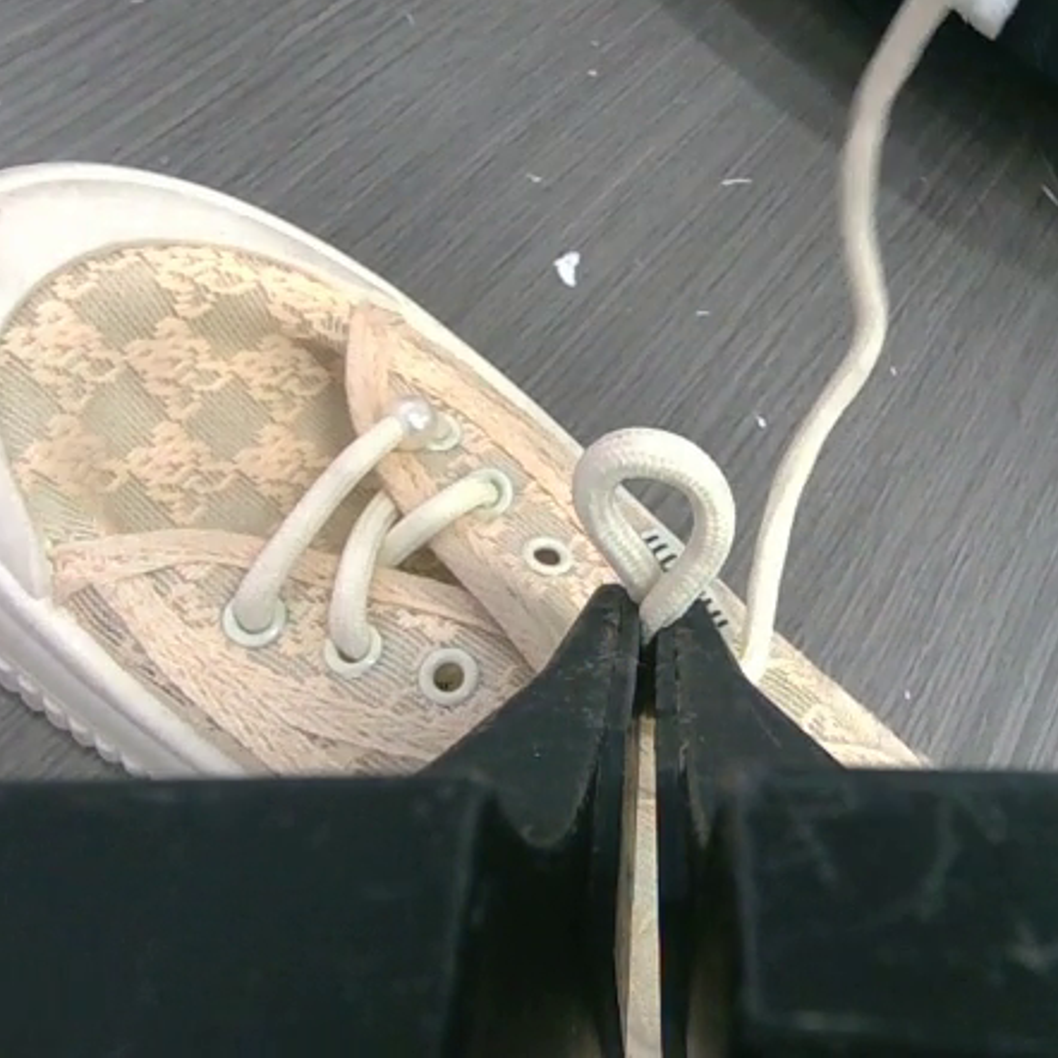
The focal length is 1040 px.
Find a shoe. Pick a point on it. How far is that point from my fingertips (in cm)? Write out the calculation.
Where the fingertips would meet: pixel (642, 614), depth ≈ 14.9 cm
Shoe: pixel (207, 484), depth ≈ 17.6 cm
Forward = object depth - fingertip depth = 17.6 - 14.9 = 2.7 cm
Right of the fingertips ≈ -7.5 cm
Down from the fingertips ≈ -1.9 cm
Distance = √(forward² + right² + down²) = √(2.7² + (-7.5)² + (-1.9)²) = 8.2 cm
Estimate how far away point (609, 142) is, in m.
0.285
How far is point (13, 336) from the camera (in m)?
0.156
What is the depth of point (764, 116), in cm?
31.3
